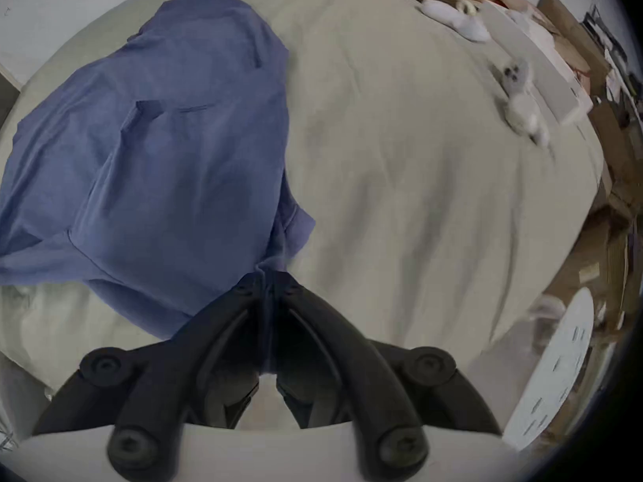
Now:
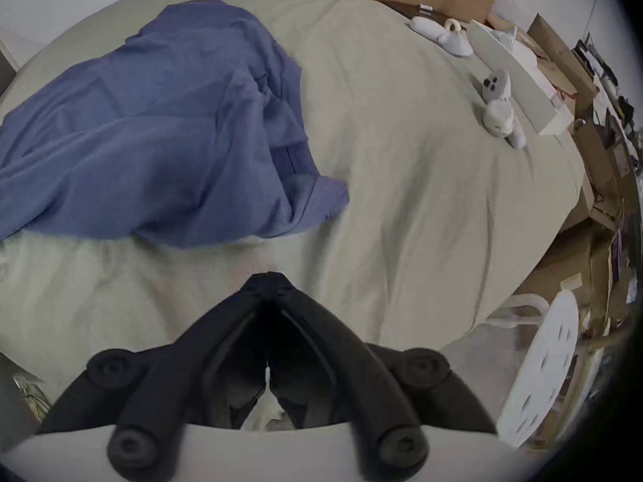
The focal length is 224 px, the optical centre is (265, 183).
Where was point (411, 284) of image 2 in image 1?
[427, 311]
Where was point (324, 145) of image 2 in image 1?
[335, 159]
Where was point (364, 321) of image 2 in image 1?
hidden
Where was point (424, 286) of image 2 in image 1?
[441, 312]
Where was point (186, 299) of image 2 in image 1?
hidden
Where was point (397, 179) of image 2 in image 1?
[416, 195]
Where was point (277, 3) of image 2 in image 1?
out of view
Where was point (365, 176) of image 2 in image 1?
[381, 194]
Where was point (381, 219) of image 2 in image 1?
[399, 242]
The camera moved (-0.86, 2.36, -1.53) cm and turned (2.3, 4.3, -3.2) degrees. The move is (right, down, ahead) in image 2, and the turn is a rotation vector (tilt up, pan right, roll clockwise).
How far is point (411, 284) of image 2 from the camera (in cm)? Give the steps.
Match in image 1: (427, 311)
Lens distortion: too large to triangulate
Estimated depth: about 12.6 cm
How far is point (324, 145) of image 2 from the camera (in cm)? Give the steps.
Match in image 1: (335, 159)
Lens distortion: small
With the camera's turn undone = (335, 159) rotated by (-2.3, -4.3, 3.2) degrees = (318, 172)
Disparity in y = 172 - 145 = 27 px
Pixels from centre = 172 - 183 = -11 px
Depth = (focal length * move down - pixels from centre * move ahead) / disparity = (224 * 2.36 - (-11) * (-1.53)) / 27 = (528.64 - 16.83) / 27 = 511.81 / 27 = 19.0 cm
